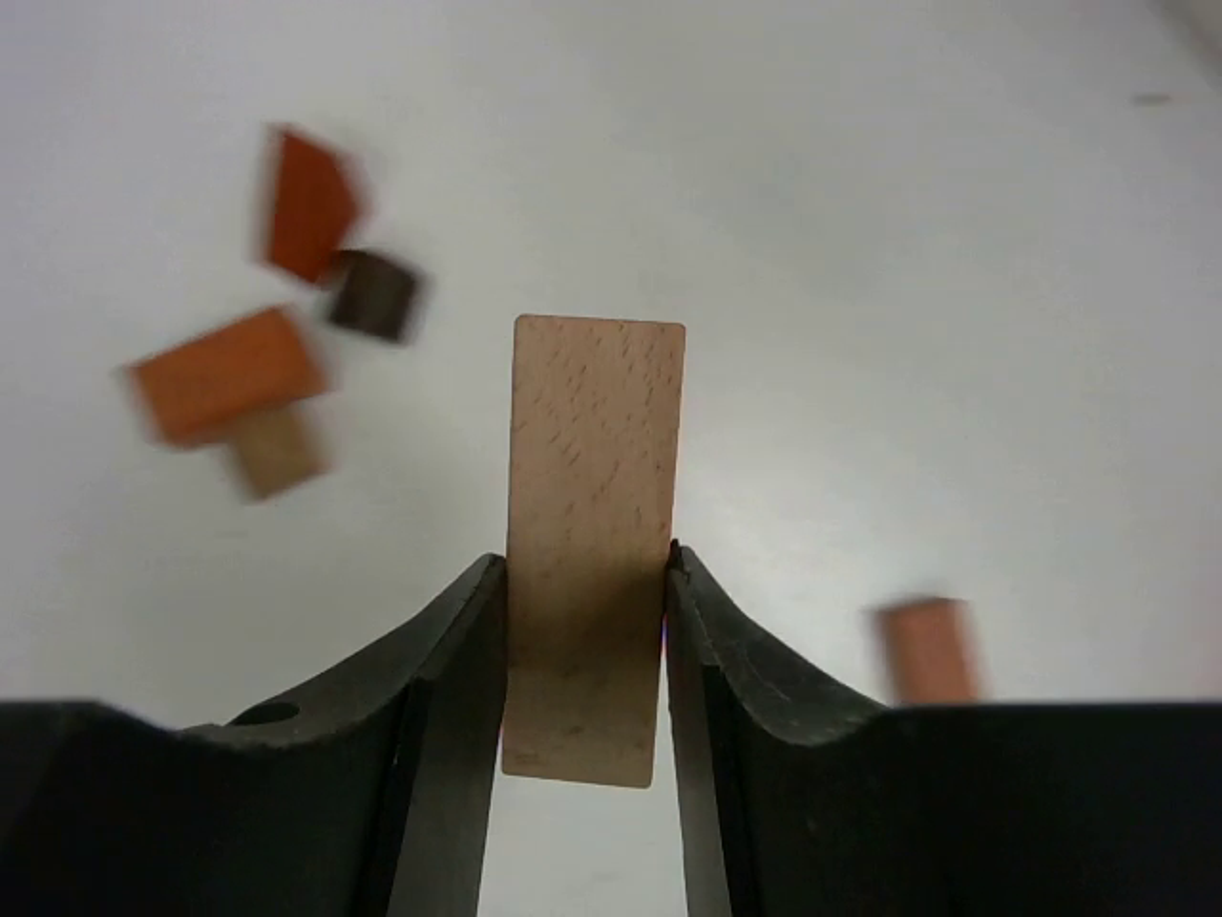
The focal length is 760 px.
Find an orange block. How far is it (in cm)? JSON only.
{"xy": [252, 363], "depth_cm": 26.8}
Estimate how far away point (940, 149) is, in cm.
33.5
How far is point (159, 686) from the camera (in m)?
0.277
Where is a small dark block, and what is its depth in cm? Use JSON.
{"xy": [375, 297], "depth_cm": 29.2}
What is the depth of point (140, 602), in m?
0.279
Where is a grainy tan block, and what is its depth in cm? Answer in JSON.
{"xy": [596, 383], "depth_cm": 13.6}
